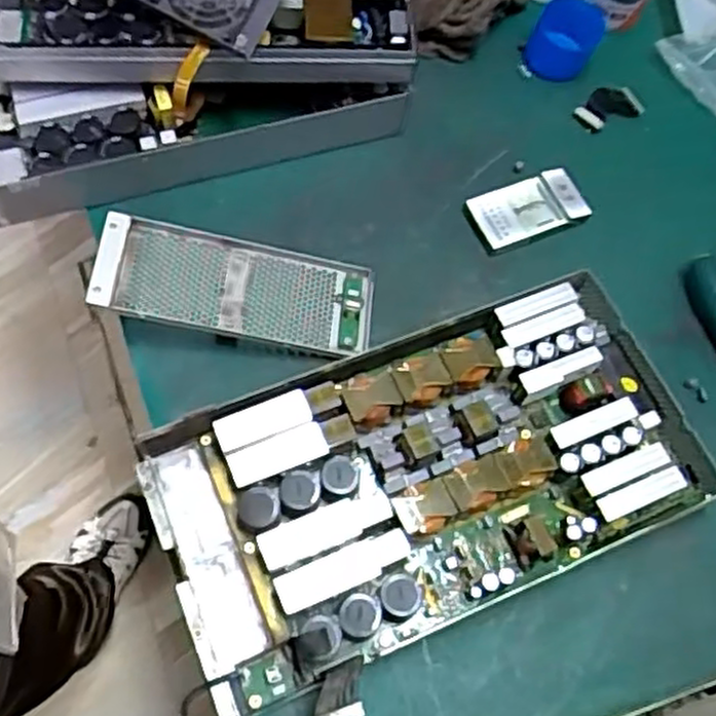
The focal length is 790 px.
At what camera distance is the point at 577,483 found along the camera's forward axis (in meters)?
0.60

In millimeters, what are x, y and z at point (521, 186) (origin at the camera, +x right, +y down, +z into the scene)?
(149, -157, 719)

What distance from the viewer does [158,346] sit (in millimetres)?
638

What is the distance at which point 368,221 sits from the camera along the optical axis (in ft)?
2.36

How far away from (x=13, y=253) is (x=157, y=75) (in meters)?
0.92

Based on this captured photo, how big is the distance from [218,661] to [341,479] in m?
0.15

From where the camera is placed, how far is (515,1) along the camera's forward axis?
0.81m

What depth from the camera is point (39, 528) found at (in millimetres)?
1299

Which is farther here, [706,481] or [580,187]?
[580,187]

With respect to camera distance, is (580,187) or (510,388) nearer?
(510,388)

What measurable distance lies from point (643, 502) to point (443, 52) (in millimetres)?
481

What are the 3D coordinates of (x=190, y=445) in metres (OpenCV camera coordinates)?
(-0.131, 0.068, 0.611)

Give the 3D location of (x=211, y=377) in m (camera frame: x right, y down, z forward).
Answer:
(-0.121, 0.016, 0.648)

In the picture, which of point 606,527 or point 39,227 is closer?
point 606,527

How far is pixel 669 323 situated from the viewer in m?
0.68

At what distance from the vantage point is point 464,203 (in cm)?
72.0

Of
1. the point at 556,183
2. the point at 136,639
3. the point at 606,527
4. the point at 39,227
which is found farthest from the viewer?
the point at 39,227

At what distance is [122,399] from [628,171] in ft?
3.30

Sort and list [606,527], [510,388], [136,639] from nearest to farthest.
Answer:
[606,527] → [510,388] → [136,639]

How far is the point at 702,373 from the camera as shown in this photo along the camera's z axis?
0.67 m

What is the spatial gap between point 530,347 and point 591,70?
33.9 cm

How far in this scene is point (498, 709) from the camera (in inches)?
21.65

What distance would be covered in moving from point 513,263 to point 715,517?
0.860 ft
